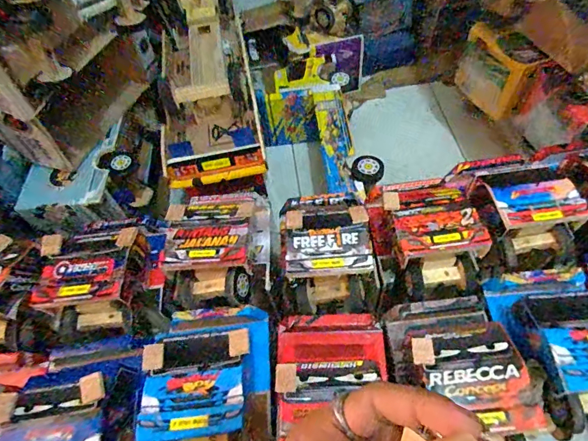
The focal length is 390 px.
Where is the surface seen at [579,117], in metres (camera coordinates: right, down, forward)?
(0.455, -0.164, 0.601)

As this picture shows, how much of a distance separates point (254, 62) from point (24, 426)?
830 mm

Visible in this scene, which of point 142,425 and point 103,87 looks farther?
point 103,87

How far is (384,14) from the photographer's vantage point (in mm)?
927

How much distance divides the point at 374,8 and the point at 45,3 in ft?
2.308

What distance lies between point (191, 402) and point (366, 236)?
0.828ft

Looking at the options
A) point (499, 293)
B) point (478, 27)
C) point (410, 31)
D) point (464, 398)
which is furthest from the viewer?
point (410, 31)

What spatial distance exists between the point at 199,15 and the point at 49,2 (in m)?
0.313

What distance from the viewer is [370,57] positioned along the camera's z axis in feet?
3.220

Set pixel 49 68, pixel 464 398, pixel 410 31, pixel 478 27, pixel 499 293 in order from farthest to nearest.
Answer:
pixel 410 31 > pixel 478 27 > pixel 49 68 > pixel 499 293 > pixel 464 398

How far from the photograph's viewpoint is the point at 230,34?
78.4cm

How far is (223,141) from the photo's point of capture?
69.7 centimetres

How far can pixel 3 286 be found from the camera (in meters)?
0.475

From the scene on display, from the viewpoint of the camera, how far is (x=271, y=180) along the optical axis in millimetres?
888

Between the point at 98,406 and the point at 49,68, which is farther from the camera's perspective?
the point at 49,68

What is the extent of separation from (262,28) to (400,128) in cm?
40.9

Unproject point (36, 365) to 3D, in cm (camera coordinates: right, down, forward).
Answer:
(-30.4, 16.9, 48.9)

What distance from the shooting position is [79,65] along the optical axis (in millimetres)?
590

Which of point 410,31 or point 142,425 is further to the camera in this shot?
point 410,31

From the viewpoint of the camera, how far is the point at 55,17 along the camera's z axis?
20.12 inches

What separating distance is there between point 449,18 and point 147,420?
1010mm

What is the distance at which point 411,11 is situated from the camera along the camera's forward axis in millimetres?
925

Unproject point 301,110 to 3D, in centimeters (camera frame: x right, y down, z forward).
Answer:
(1.9, -24.7, 86.2)
